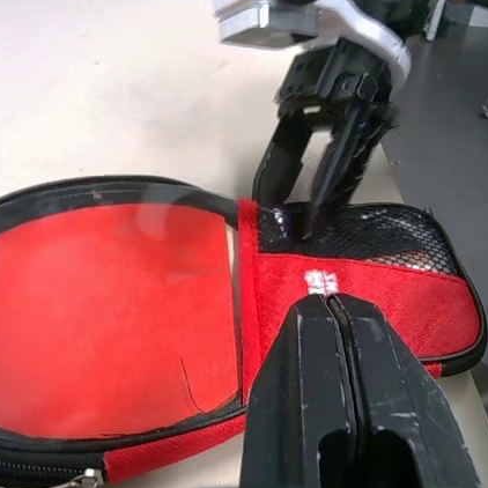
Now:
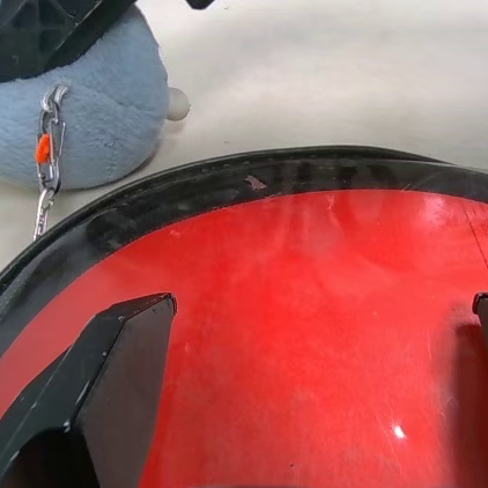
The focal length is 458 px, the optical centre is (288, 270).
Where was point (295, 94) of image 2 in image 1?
[135, 135]
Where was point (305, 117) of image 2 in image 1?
[139, 152]
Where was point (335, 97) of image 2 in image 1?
[162, 140]
